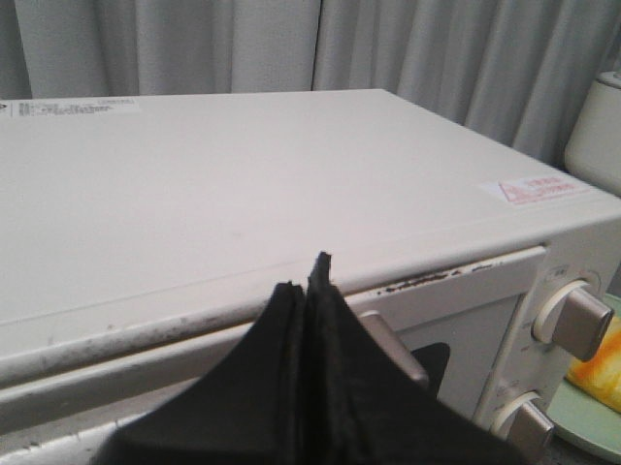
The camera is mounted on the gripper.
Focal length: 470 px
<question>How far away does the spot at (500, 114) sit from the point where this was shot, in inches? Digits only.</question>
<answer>27.3</answer>
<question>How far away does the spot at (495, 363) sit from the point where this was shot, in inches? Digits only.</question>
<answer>8.9</answer>
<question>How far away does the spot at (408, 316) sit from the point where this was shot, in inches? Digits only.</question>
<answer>6.6</answer>
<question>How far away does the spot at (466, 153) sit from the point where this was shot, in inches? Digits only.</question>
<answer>10.3</answer>
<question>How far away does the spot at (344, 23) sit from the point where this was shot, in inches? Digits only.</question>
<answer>20.4</answer>
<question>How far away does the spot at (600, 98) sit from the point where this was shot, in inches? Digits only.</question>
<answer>28.2</answer>
